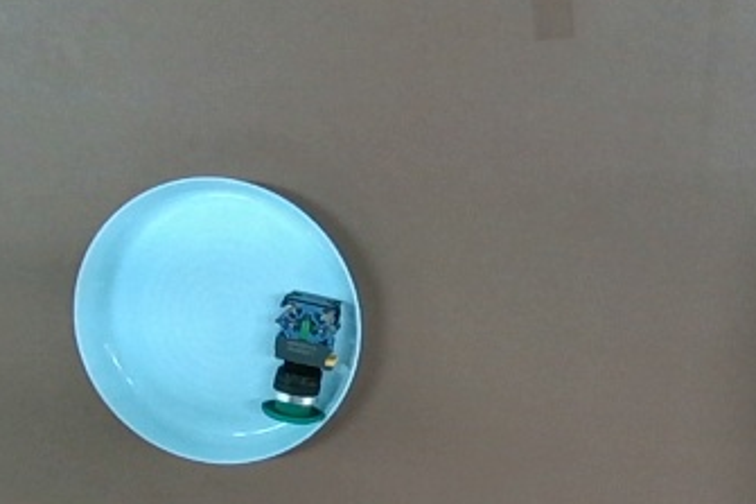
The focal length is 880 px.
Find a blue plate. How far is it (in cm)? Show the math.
Location: (188, 272)
Opposite edges: (75, 320), (359, 320)
Span in the image = 359 - 75 = 284 px
Real span ≈ 18.3 cm
Depth = focal length * real span / span in the image = 880 * 18.3 / 284 = 56.7 cm
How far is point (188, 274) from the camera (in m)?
0.56
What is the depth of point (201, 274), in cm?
56.0
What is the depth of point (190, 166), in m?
0.55
